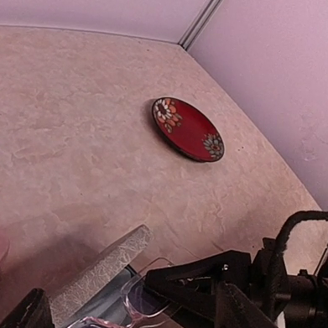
Exercise: find the lateral displacement from the fingertips to the open grey case near (x=100, y=268). Reply in plain English. Measured left/right from the fingertips, the open grey case near (x=100, y=268) sits 0.023 m to the left.
How far is the open grey case near (x=100, y=268) in front of your fingers, counting only the gripper's forward direction? Reply in plain English. Along the tool axis, the open grey case near (x=100, y=268) sits beyond the tool tip by 0.090 m.
